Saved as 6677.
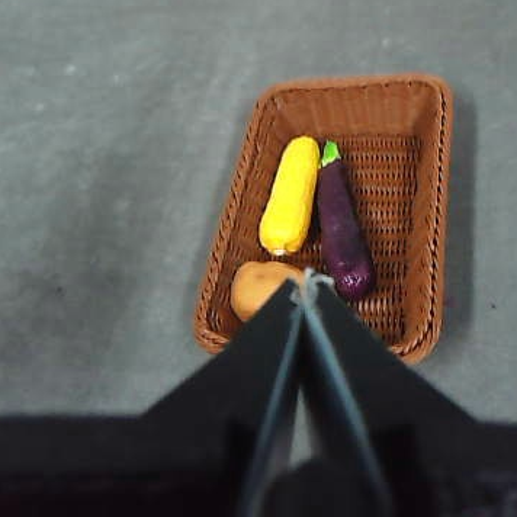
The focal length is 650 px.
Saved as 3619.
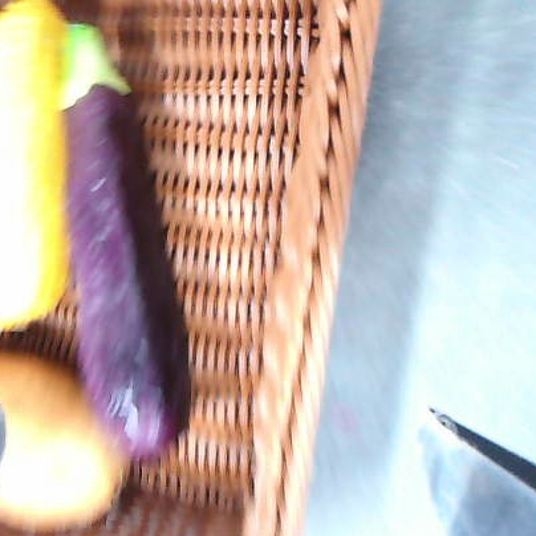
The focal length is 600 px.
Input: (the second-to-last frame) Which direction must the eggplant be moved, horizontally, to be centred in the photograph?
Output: Left
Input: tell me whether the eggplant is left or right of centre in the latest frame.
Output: Left
